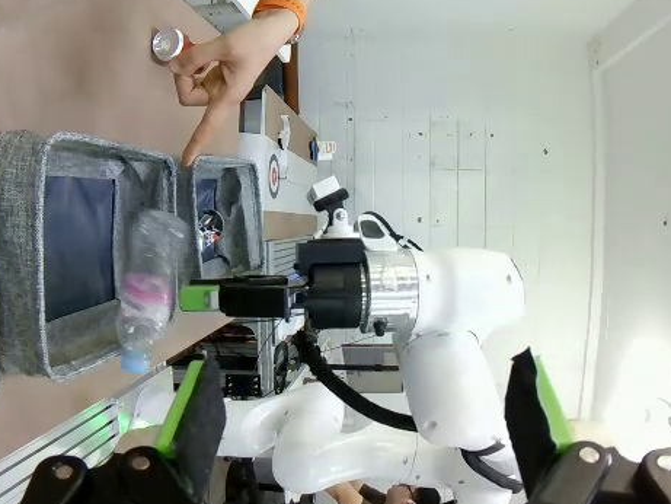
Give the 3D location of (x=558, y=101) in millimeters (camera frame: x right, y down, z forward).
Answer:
(1604, -1071, 3464)

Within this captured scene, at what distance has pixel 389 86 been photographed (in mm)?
3604

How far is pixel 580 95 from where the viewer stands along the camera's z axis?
344.5 cm

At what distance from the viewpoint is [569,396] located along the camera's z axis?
349.2 cm

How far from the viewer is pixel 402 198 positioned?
3.61m

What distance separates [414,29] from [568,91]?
120.9 centimetres

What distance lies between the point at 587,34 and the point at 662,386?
2453 mm

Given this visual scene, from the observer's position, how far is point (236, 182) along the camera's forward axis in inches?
38.86

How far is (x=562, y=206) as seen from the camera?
3.48 m

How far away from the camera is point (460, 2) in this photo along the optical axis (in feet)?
9.92

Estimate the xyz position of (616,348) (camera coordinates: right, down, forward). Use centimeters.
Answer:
(180.1, 63.6, 303.5)

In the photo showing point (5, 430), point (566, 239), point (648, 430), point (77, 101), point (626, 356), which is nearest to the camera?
point (5, 430)

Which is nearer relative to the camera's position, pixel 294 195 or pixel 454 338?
pixel 454 338

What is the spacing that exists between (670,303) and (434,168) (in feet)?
5.98

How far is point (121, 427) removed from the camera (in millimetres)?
900

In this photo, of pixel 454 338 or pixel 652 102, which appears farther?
pixel 652 102

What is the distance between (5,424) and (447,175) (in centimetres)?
339.9

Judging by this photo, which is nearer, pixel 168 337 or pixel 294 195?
pixel 168 337

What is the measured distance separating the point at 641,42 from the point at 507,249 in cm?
165.6

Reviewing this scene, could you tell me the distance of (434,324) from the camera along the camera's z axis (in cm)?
52.4

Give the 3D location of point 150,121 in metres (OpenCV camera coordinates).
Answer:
(-0.273, -0.190, 0.731)

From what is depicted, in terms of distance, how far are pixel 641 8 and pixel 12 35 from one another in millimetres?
3249

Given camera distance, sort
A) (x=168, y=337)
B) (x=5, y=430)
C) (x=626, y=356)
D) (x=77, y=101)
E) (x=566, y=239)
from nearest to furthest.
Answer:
(x=5, y=430)
(x=77, y=101)
(x=168, y=337)
(x=626, y=356)
(x=566, y=239)
